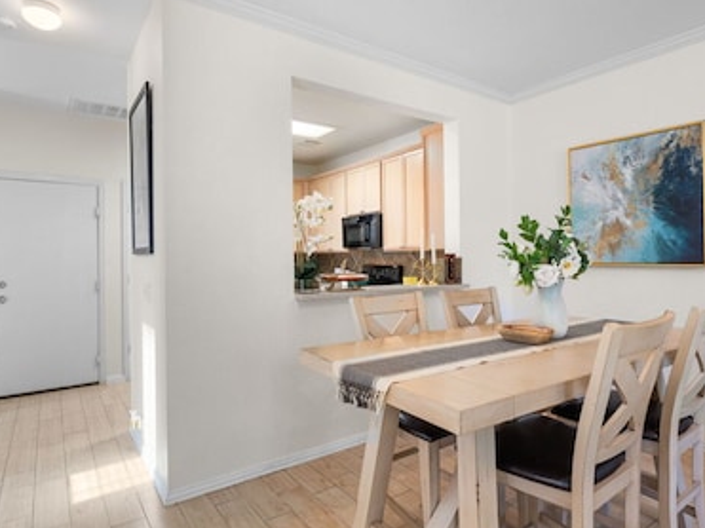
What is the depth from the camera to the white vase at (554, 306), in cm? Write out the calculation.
Opposite edges: (550, 284), (556, 339)
Physical size across the view ≈ 23.9 cm
Apparent size = √((556 - 550)² + (339 - 284)²) = 55 px
Focal length ≈ 440 px
Depth = focal length × physical size / apparent size = 440 × 23.9 / 55 = 191.2 cm
